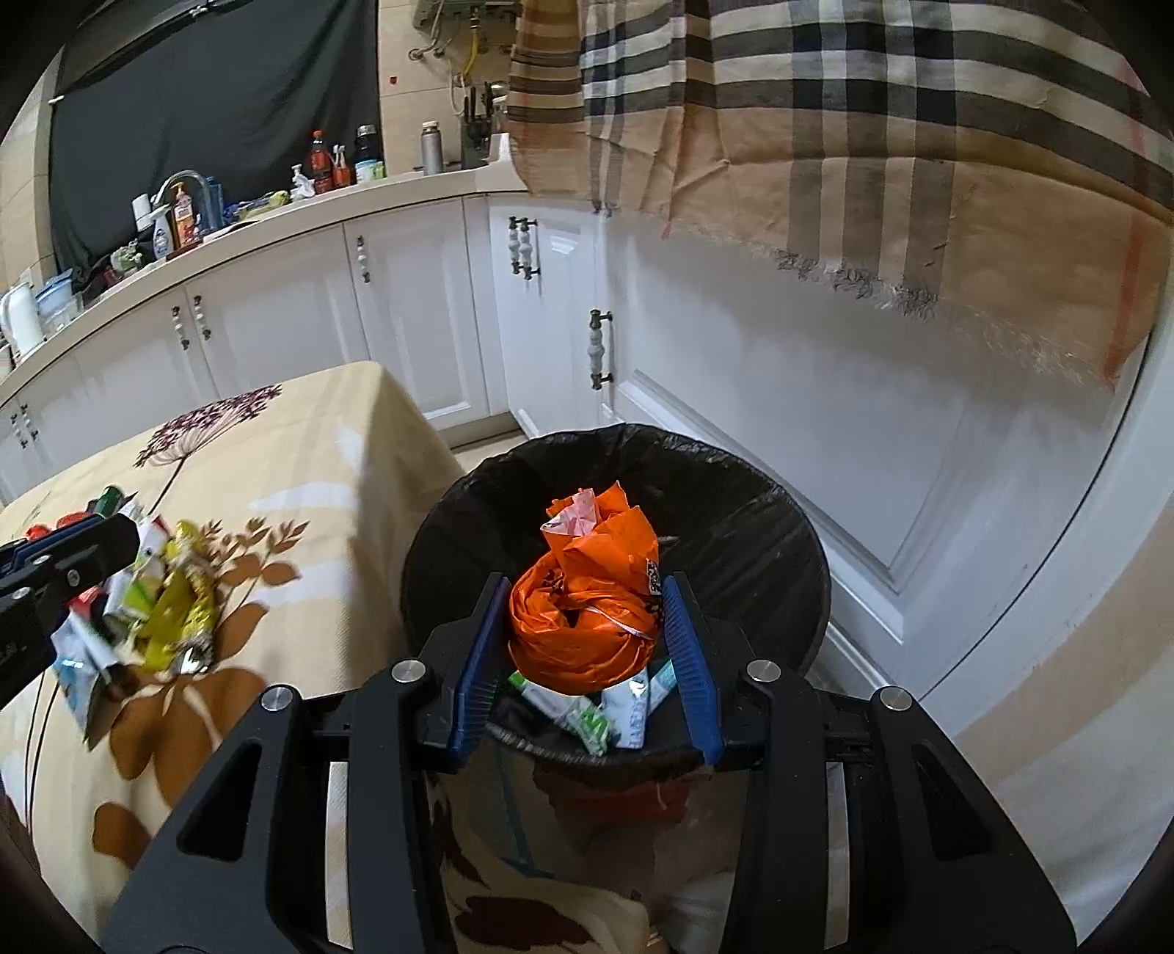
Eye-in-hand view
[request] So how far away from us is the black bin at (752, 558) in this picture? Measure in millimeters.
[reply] 307
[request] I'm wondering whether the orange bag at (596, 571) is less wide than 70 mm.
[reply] Yep.
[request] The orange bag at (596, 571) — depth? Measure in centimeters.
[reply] 11.5
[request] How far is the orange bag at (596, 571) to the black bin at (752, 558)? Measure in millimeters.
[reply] 227
